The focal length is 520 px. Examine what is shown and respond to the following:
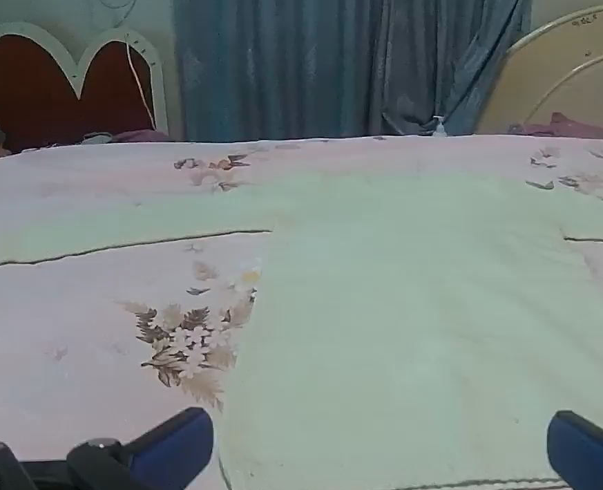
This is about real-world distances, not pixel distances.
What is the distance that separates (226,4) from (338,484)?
1.82m

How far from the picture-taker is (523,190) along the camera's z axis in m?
0.70

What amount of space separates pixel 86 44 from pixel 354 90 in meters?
1.12

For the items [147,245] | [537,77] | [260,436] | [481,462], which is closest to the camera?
[481,462]

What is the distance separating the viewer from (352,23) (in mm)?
1750

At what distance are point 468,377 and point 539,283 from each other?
0.17m

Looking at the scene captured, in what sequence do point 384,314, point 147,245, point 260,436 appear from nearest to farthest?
1. point 260,436
2. point 384,314
3. point 147,245

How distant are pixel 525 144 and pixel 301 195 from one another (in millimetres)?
475

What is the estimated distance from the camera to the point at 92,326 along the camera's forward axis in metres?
0.47

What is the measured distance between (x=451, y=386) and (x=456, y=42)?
5.686 ft

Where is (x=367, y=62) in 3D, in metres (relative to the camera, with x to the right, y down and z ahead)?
(0.226, -0.682, 1.826)

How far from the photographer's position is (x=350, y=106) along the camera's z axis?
189.1 cm

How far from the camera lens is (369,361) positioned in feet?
1.34

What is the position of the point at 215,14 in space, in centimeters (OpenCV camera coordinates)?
(-34.6, -86.5, 178.8)

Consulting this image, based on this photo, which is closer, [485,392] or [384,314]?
[485,392]

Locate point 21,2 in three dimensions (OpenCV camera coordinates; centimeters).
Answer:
(-124.6, -105.1, 180.4)

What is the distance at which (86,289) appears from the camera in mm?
532

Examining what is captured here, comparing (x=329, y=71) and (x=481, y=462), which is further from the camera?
(x=329, y=71)

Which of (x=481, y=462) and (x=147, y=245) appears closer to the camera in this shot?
(x=481, y=462)

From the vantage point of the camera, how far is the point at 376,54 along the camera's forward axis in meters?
1.81

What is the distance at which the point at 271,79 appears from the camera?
1.88 meters

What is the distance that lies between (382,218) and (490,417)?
344mm

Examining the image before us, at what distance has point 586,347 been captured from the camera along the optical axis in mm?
396
